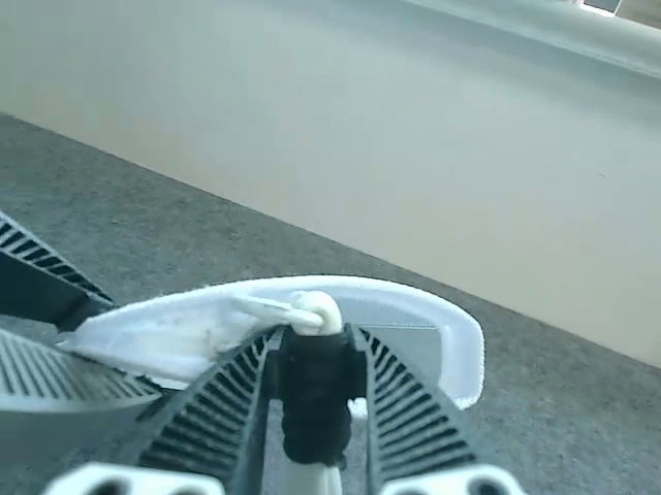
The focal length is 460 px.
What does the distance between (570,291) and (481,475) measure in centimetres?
47.6

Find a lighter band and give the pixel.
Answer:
(578, 15)

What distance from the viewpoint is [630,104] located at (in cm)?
40.7

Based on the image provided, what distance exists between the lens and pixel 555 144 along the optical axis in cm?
43.1

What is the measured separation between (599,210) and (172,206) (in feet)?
1.384

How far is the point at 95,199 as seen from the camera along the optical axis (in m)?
0.442

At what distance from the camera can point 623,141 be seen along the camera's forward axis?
424 mm

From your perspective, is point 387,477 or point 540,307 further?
point 540,307

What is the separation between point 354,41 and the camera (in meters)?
0.429

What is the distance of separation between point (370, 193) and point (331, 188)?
1.67 inches

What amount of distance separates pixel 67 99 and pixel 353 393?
0.567 meters

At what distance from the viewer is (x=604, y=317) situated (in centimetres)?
50.0

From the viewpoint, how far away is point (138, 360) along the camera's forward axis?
0.474 feet

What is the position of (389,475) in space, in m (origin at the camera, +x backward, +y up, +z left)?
(-0.076, -0.037, -0.007)

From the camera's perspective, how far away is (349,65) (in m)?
0.439

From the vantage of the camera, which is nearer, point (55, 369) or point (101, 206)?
point (55, 369)

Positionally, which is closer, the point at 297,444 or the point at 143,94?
the point at 297,444

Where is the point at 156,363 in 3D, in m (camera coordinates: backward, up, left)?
(-0.144, -0.036, 0.058)
